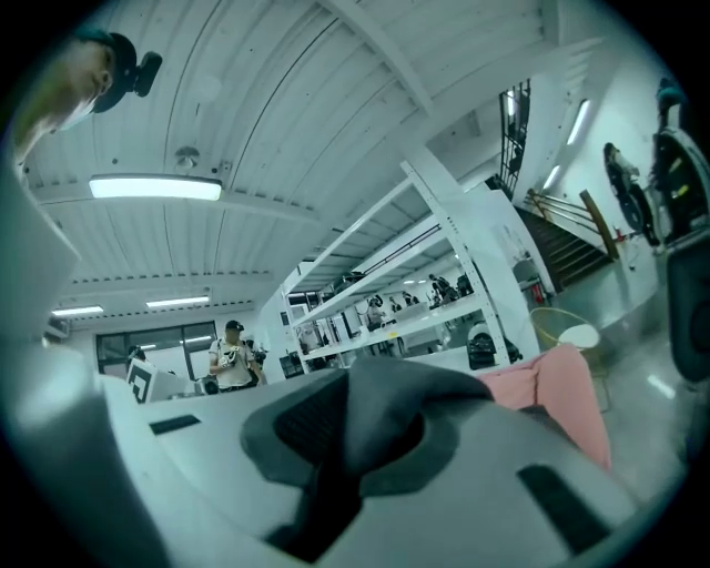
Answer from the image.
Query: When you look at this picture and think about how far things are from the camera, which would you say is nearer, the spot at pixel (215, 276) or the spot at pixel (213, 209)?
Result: The spot at pixel (213, 209).
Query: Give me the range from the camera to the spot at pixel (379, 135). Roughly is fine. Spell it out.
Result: One hundred forty-nine centimetres.
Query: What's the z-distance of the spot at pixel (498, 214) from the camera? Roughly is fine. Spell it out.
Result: Two hundred fifty-one centimetres.
